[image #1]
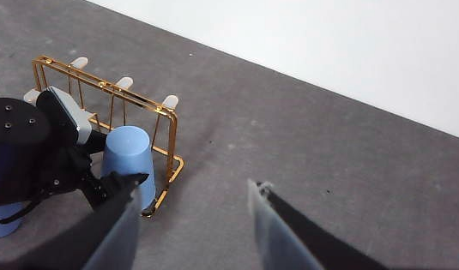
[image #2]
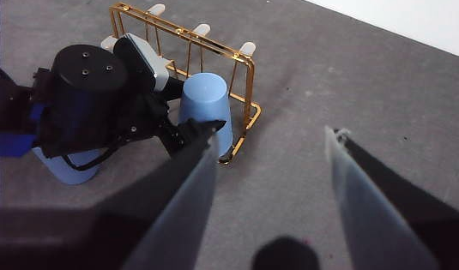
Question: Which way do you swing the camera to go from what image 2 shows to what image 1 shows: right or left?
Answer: Right

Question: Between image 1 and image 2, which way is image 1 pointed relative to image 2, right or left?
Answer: Right

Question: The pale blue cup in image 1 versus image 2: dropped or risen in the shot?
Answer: Dropped

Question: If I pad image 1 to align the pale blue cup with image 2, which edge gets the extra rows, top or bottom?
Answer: Bottom

